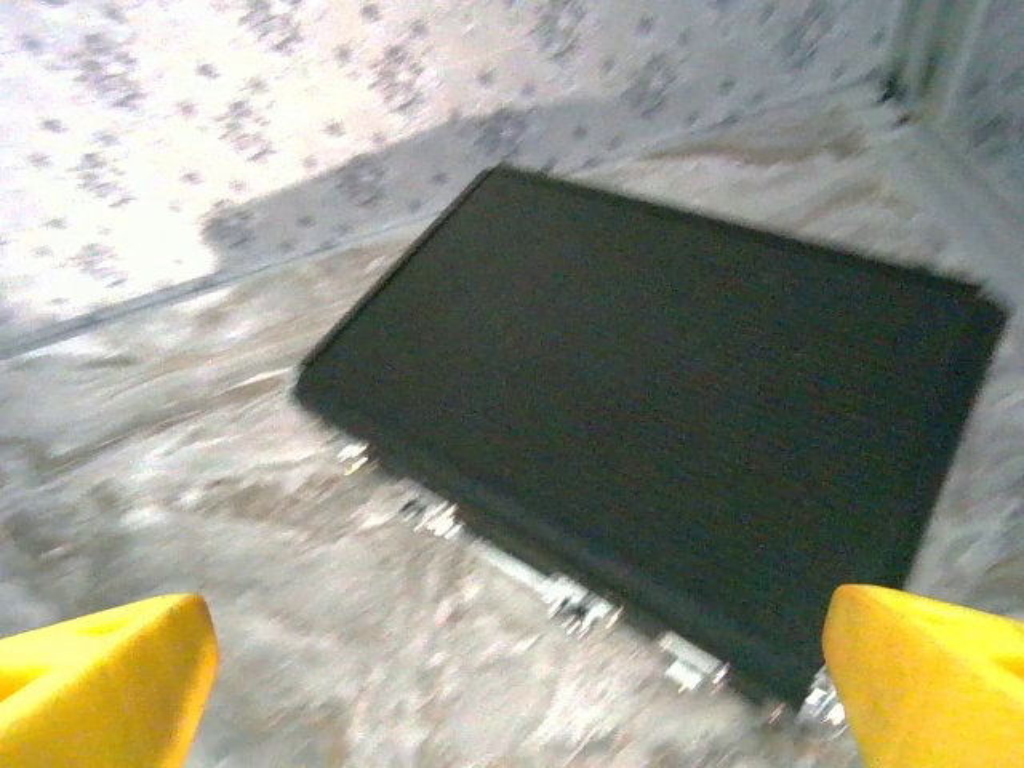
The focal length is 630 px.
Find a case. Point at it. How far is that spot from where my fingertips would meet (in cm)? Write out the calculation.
Where the fingertips would meet: pixel (521, 621), depth ≈ 9.3 cm
Case: pixel (672, 432), depth ≈ 26.5 cm
Ahead = object depth − fingertip depth = 26.5 − 9.3 = 17.2 cm
Right of the fingertips ≈ 6.6 cm
Down from the fingertips ≈ -1.5 cm
Distance = √(ahead² + right² + down²) = √(17.2² + 6.6² + (-1.5)²) = 18.5 cm
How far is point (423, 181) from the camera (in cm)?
49.0
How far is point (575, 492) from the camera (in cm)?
26.0
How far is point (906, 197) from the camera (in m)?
0.394
